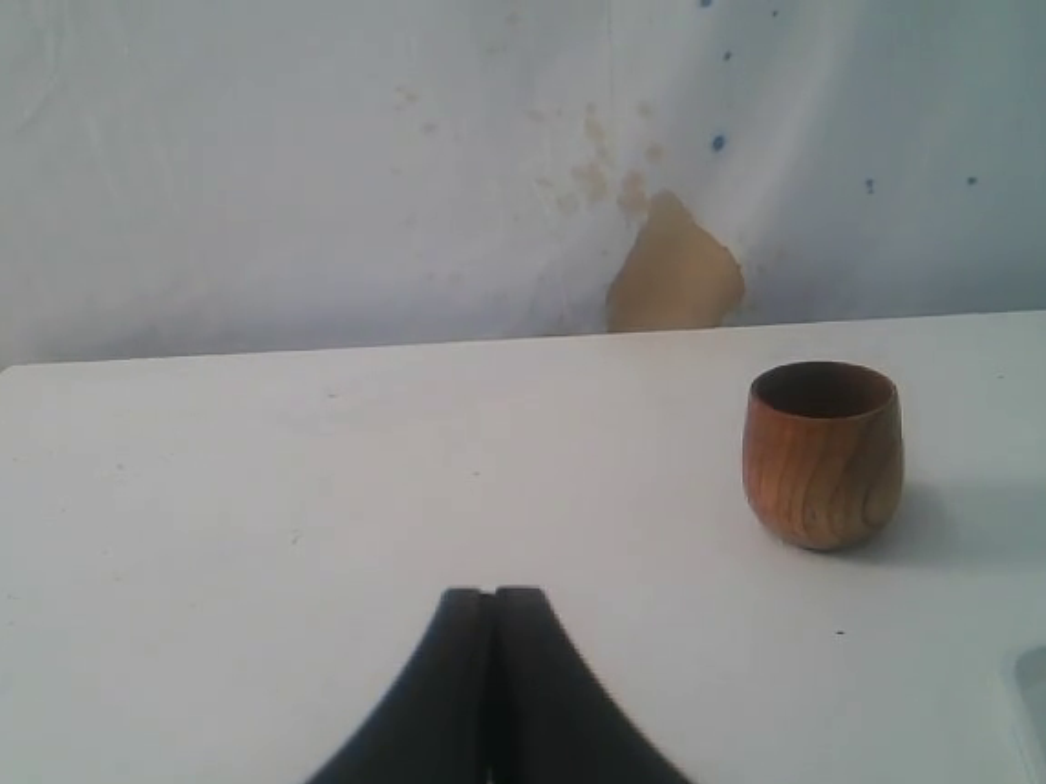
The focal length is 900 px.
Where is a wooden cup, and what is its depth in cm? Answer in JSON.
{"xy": [823, 439], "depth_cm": 41.3}
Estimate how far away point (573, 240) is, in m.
0.757
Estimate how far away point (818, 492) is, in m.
0.423
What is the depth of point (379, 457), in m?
0.599
